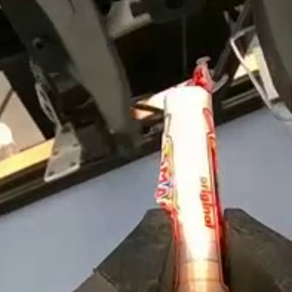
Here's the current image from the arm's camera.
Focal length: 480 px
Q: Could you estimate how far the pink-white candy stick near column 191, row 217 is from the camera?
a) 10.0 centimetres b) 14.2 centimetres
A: a
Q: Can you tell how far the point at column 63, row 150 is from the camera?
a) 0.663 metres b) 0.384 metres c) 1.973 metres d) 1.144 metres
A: a
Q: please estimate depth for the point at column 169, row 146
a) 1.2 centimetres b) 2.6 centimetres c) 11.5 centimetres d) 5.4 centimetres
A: c
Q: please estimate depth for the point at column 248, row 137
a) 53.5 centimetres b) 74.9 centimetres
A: a
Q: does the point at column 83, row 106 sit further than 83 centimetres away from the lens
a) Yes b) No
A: b
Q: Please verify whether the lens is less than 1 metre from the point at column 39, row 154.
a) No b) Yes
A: b
